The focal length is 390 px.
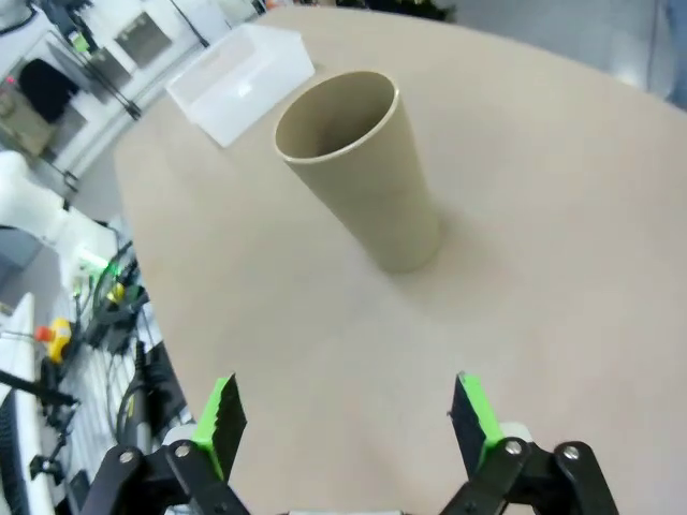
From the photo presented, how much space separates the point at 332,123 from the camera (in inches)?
11.02

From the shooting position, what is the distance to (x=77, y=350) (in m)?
0.752

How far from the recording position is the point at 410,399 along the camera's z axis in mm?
288

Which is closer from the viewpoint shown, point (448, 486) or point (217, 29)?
point (448, 486)

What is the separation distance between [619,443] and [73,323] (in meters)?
0.982

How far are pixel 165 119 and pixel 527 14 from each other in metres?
2.203

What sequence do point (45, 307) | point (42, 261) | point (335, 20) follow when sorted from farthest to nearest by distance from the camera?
point (42, 261) > point (45, 307) > point (335, 20)

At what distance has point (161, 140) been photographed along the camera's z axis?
72.1cm

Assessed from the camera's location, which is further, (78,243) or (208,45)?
(208,45)

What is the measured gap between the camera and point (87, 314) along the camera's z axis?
0.731 meters

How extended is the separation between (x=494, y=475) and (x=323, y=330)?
27.5cm

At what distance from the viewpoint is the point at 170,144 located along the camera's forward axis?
0.688 meters

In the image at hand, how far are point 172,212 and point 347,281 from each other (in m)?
0.343

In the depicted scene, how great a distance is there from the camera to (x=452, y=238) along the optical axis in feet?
1.111

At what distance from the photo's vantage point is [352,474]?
0.905ft

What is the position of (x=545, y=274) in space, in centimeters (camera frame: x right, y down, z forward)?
(16.4, 0.3, 28.7)

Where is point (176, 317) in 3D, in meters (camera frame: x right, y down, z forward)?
(-0.202, 0.057, 0.440)

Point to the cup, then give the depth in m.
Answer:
[360,166], 0.219 m
